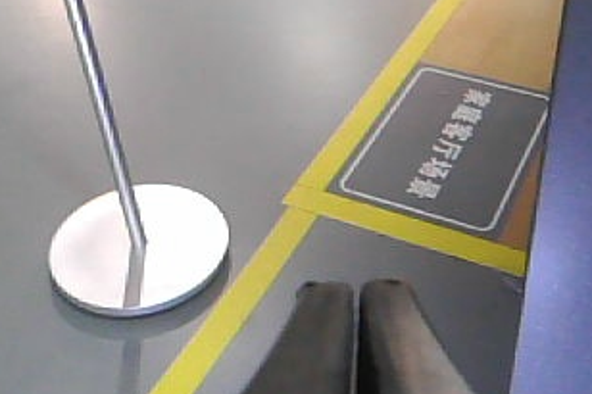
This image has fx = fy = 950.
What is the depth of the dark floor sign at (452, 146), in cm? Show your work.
Actual size ~ 29.3 cm
Edge pixels: (377, 124), (523, 167)
Apparent size = sqrt((523 - 377)**2 + (167 - 124)**2) = 152 px
Depth = focal length * actual size / apparent size = 950 * 29.3 / 152 = 183.1 cm
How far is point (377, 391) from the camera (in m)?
0.093
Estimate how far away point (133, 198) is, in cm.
145.6
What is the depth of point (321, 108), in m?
1.889
